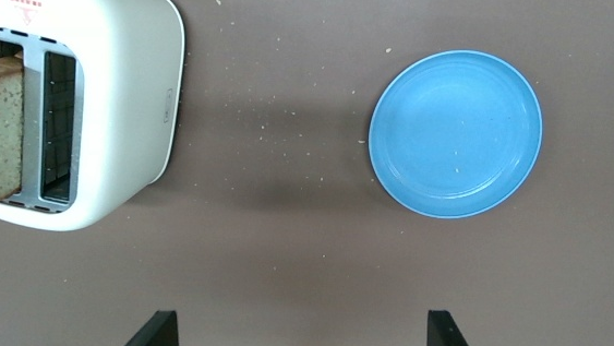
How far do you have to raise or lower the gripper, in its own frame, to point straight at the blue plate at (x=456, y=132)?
Should be 6.4 centimeters up.
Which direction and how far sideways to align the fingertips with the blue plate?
15.9 centimeters to the right, roughly.
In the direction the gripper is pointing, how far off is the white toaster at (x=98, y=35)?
17.3 centimeters from the fingertips.
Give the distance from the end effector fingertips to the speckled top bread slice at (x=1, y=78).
It measures 30.6 centimeters.
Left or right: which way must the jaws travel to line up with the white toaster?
Left.
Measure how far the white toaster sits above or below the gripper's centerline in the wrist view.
Move 14.4 centimeters up.
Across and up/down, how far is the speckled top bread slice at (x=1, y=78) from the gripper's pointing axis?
You'd move 23.7 centimeters to the left and 11.0 centimeters up.
